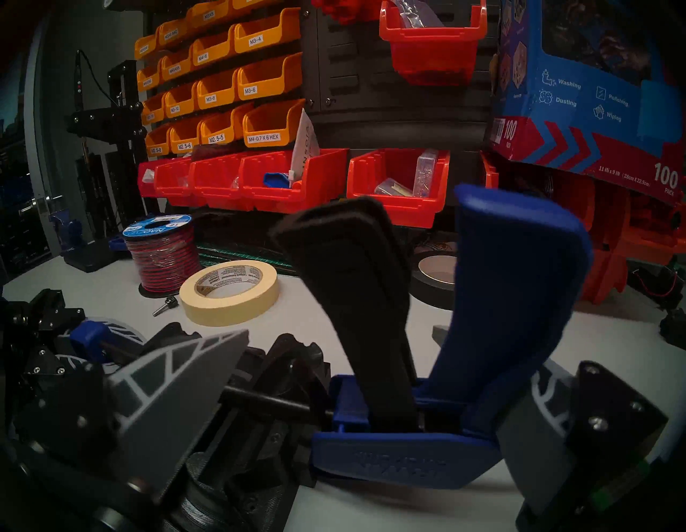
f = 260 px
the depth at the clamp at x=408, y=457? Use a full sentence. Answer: The camera sees the clamp at x=408, y=457 at a depth of 3.6 inches.
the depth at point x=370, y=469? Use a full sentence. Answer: The camera sees point x=370, y=469 at a depth of 4.1 inches.
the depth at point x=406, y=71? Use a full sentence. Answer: The camera sees point x=406, y=71 at a depth of 10.1 inches.
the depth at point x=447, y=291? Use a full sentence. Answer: The camera sees point x=447, y=291 at a depth of 10.9 inches.
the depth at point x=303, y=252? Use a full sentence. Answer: The camera sees point x=303, y=252 at a depth of 2.3 inches.
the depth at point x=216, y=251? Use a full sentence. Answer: The camera sees point x=216, y=251 at a depth of 17.8 inches.
